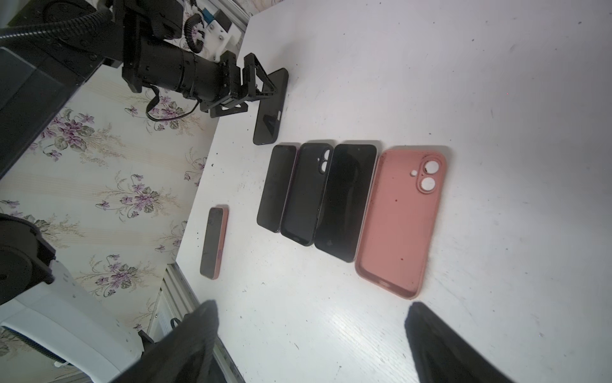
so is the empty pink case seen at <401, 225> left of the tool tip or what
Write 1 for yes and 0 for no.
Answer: 0
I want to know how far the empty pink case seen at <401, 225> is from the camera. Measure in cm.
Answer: 24.6
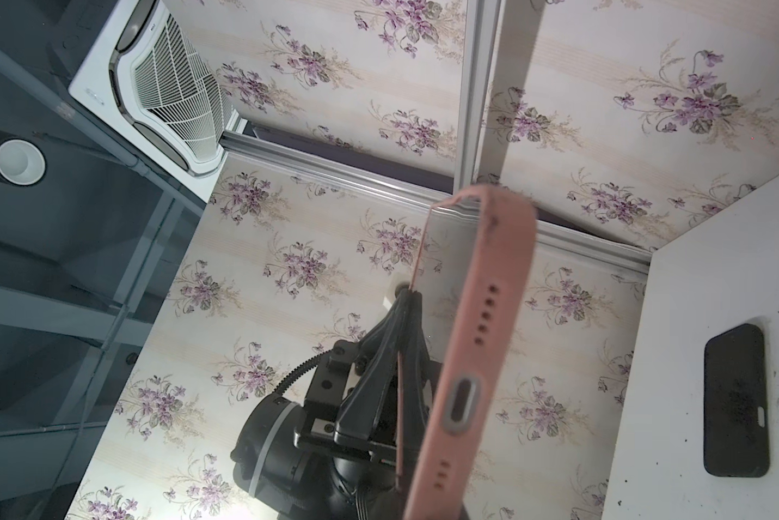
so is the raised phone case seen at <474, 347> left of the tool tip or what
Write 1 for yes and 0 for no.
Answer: 0
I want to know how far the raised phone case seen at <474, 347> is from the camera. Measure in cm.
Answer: 6.4
